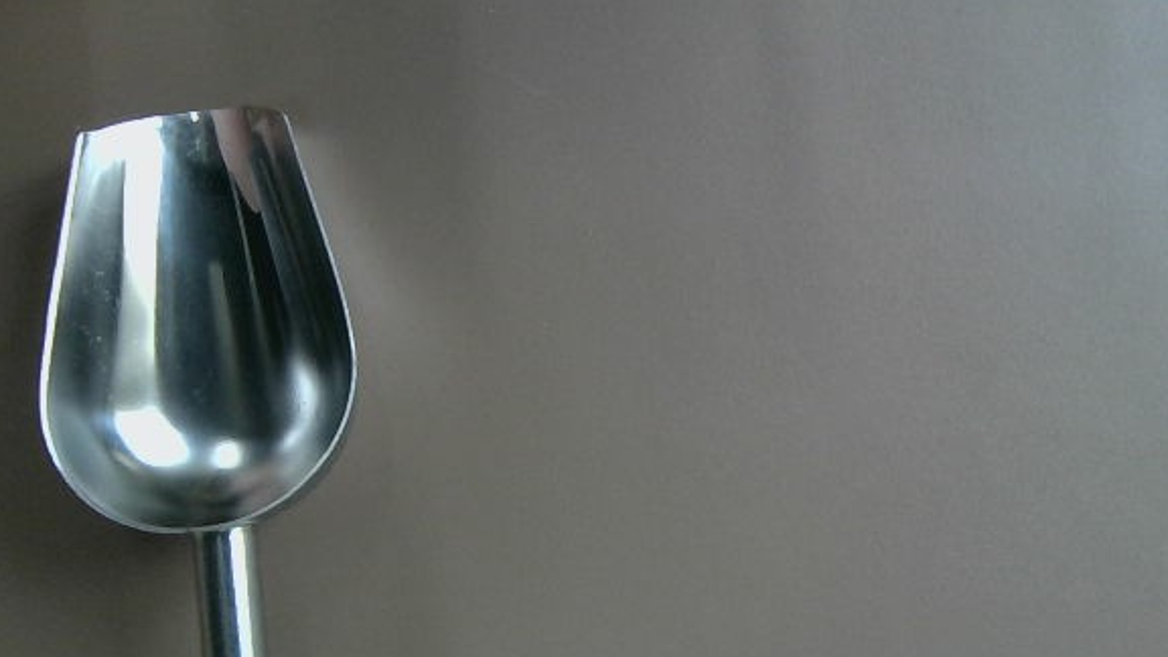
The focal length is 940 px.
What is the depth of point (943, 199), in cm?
34.9
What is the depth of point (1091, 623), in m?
0.353
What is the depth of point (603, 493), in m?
0.341
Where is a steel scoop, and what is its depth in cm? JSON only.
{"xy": [201, 366], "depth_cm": 31.3}
